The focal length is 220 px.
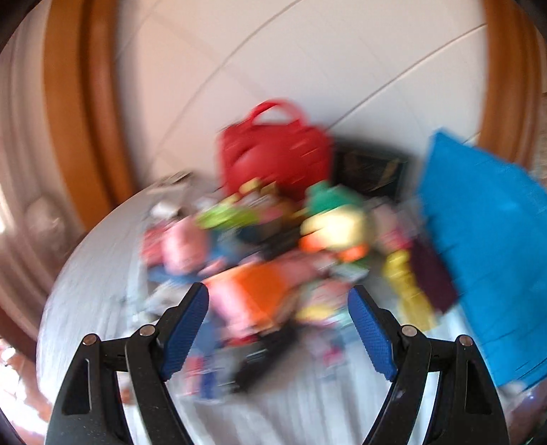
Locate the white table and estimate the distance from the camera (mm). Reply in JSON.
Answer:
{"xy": [96, 279], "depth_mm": 394}

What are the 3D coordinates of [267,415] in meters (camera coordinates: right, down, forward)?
(-0.010, 0.270, 0.218)

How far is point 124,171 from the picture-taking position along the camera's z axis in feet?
2.292

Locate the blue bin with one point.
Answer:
(491, 244)

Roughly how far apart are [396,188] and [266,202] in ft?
1.483

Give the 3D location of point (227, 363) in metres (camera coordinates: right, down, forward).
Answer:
(-0.069, 0.209, 0.271)

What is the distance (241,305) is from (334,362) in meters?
0.176

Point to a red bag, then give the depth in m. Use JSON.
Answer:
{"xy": [274, 151], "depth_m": 0.499}

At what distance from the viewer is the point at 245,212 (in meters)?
0.373

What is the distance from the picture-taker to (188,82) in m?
0.608

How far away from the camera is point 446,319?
308mm

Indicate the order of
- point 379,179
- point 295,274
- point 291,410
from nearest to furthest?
point 291,410 < point 295,274 < point 379,179

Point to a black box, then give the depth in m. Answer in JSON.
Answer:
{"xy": [372, 172], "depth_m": 0.622}

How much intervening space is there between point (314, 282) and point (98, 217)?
0.948m

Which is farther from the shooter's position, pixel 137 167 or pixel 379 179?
pixel 137 167

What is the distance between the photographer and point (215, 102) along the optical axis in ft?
2.150

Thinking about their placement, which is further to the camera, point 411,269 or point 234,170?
point 234,170

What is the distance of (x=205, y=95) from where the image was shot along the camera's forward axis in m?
0.640

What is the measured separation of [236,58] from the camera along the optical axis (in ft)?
1.851

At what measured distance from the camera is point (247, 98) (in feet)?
2.128

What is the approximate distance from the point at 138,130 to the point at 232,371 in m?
0.876
